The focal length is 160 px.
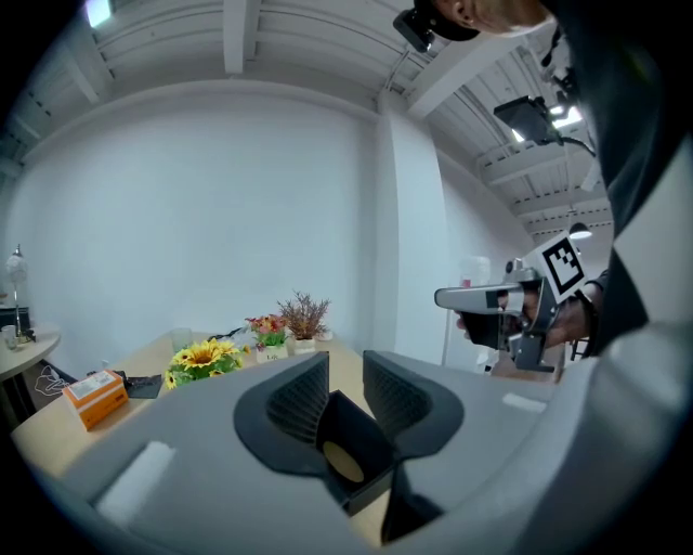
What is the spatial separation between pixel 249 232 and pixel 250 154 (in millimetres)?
520

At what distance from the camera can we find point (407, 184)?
108.6 cm

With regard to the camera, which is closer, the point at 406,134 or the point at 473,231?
the point at 406,134

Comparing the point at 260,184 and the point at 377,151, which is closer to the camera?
the point at 260,184

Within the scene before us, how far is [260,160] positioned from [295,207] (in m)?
0.386

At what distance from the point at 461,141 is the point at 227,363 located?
11.700 feet

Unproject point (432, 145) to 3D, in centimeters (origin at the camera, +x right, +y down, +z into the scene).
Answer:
(87.4, -133.8, 129.9)

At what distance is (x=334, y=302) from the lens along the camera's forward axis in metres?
1.078

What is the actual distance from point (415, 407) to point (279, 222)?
40.46 inches

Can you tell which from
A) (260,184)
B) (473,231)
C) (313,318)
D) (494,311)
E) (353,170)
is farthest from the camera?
(473,231)

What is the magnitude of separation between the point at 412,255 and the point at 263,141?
4.131 feet

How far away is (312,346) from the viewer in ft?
2.181

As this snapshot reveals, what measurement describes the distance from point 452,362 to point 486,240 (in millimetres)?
2024

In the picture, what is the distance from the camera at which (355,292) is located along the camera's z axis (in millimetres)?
1153

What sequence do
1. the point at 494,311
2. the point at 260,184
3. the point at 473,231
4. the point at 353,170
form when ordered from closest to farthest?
the point at 494,311
the point at 260,184
the point at 353,170
the point at 473,231

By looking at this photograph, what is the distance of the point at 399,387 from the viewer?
7.3cm

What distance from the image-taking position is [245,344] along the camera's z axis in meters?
0.676

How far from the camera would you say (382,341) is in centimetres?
110.3

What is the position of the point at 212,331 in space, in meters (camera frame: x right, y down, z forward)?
(-0.754, 0.309, 0.740)

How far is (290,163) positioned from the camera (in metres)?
0.918

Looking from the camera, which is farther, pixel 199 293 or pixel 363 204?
pixel 363 204

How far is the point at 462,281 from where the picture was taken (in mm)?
1325

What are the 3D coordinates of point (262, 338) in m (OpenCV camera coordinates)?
(-0.319, 0.237, 0.555)
